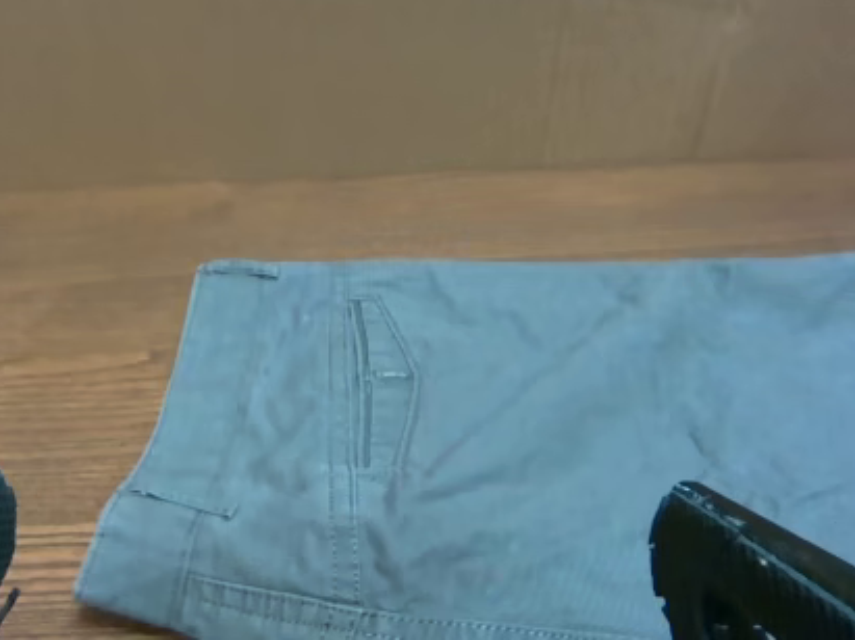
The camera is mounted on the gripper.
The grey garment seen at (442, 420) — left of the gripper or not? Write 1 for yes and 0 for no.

0

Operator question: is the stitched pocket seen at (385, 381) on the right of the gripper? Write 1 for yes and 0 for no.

1

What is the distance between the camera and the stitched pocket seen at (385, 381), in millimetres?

335 millimetres

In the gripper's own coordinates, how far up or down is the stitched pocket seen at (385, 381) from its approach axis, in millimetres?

126 millimetres down

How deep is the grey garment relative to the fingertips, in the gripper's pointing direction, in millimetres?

176 millimetres

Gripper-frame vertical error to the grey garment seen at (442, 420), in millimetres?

127 millimetres down

